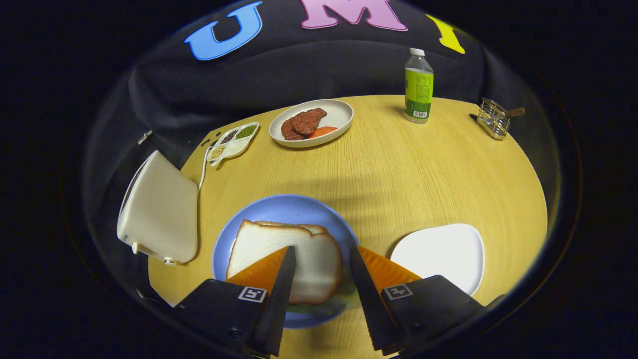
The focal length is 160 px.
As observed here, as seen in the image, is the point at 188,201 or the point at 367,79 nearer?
the point at 188,201

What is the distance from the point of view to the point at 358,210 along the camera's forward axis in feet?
0.710

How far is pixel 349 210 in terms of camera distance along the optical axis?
0.721 ft

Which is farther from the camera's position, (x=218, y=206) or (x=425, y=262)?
(x=218, y=206)

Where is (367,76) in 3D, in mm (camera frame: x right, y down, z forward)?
(144, -414, 405)

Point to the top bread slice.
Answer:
(316, 261)

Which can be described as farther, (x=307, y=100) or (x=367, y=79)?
(x=307, y=100)

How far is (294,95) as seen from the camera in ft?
1.593

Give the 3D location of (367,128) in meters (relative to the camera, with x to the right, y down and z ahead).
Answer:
(0.094, -0.141, 0.323)

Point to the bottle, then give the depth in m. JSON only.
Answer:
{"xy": [418, 87], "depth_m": 0.225}

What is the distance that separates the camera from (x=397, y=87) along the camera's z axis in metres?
0.424

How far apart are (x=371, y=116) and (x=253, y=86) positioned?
1.410 feet

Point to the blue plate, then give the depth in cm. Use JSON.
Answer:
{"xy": [279, 209], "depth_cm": 22.2}

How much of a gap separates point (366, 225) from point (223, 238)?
0.644 feet

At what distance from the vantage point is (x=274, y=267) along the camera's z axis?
0.354 feet

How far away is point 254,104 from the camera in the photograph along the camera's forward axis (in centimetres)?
51.3

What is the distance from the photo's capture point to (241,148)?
1.177 ft

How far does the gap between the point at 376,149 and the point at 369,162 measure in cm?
3.8

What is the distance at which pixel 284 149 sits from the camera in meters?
0.333

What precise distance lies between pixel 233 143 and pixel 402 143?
415mm
